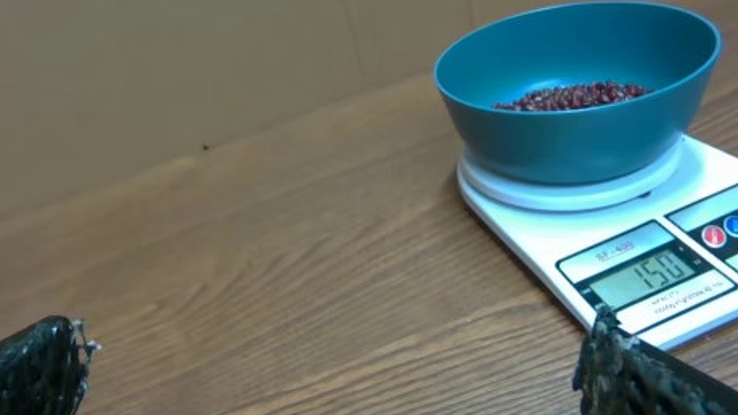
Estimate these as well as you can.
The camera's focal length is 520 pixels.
* **claw tip to the bowl at (579, 89) distance (millimeters):** 357
